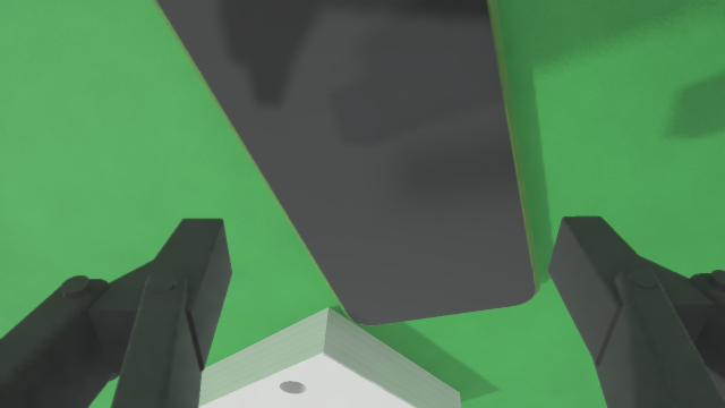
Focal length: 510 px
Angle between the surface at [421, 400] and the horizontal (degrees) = 90
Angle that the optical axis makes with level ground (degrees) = 46
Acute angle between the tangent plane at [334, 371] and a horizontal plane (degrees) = 0
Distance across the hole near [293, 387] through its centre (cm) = 1.1
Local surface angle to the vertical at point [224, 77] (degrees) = 90
